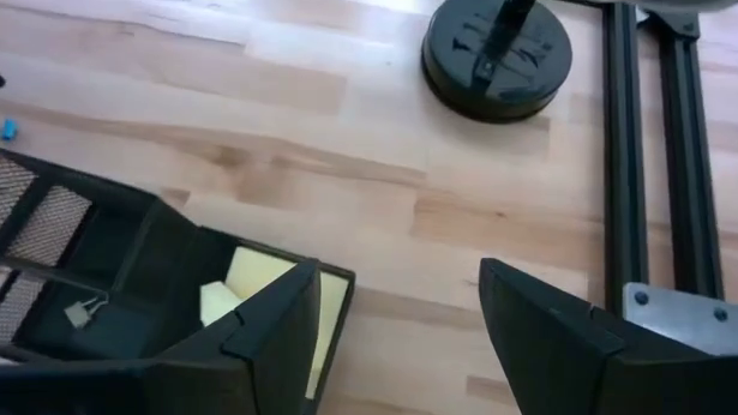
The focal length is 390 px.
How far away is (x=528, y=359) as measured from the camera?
0.081 meters

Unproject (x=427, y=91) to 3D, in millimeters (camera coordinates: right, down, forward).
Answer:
(52, -102, 343)

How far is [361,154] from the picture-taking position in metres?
0.321

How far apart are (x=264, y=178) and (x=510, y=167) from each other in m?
0.200

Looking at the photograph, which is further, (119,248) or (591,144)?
(591,144)

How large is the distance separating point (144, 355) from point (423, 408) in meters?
0.175

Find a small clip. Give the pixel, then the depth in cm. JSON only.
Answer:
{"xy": [79, 312], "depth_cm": 26.6}

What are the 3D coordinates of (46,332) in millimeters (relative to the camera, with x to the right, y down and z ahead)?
(-217, 84, 262)

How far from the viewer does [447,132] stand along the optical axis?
33.1cm

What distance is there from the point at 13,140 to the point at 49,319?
0.151 meters

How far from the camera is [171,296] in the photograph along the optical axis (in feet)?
0.756

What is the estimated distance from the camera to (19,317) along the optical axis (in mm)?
266

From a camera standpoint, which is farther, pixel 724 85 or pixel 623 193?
pixel 724 85

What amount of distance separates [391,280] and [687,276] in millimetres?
220

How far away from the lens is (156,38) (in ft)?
1.146

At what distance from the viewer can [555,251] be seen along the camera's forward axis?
0.300 m

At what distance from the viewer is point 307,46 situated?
0.354 metres

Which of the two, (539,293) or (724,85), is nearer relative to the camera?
(539,293)
